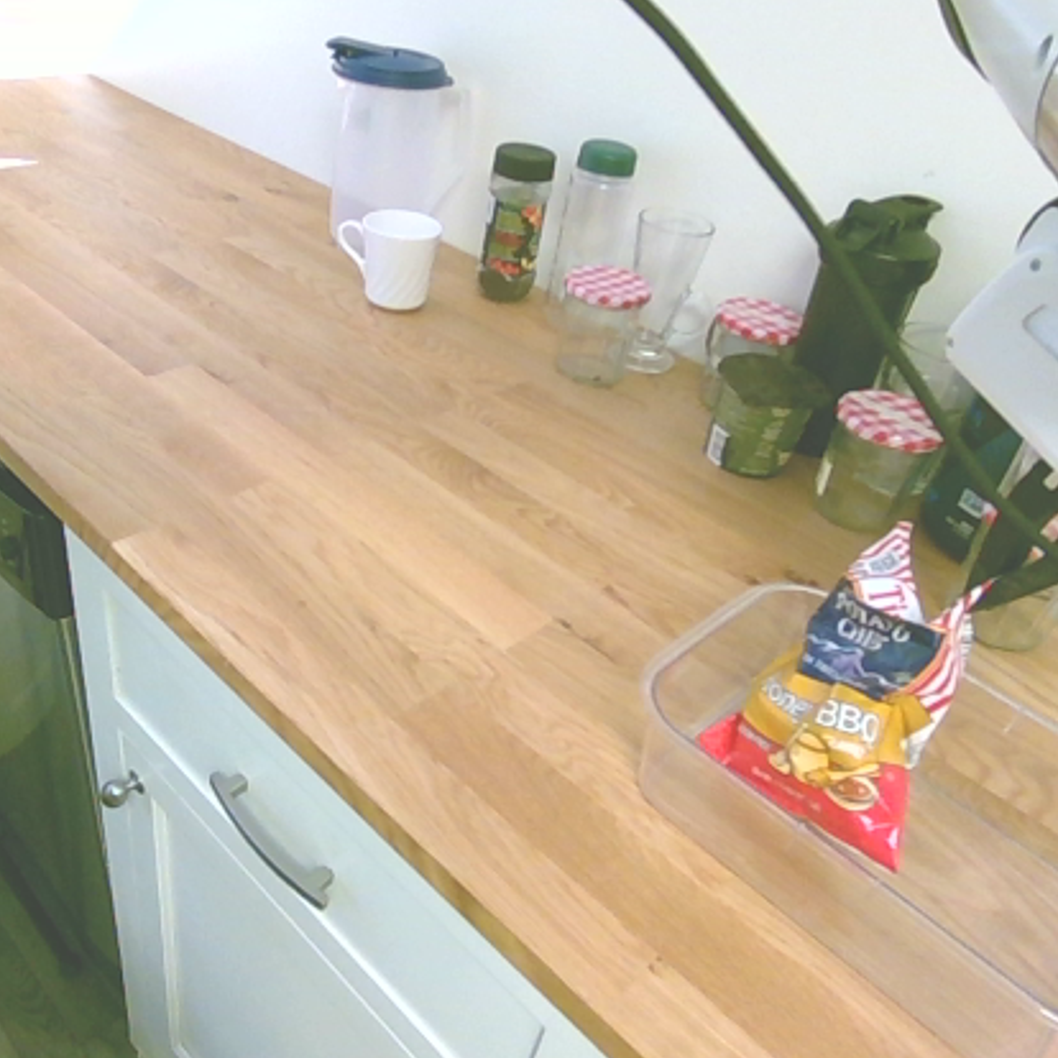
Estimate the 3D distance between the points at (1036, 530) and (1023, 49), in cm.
23.1
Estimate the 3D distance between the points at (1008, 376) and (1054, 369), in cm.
2.2
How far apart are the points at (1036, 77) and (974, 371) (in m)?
0.18
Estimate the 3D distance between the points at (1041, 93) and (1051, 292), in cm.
14.1
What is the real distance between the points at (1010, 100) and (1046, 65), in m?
0.03
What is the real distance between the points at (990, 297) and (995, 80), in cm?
13.2
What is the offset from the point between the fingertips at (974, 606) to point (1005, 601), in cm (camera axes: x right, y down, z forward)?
-0.2, -0.4, -3.0
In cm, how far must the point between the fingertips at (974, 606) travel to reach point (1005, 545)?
4.9
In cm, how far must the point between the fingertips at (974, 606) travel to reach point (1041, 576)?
5.4
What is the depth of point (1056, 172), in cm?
31.8
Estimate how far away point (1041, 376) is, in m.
0.44
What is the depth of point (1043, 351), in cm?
43.7
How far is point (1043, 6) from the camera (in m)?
0.31
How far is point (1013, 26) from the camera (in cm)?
32.8
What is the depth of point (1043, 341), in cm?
43.6
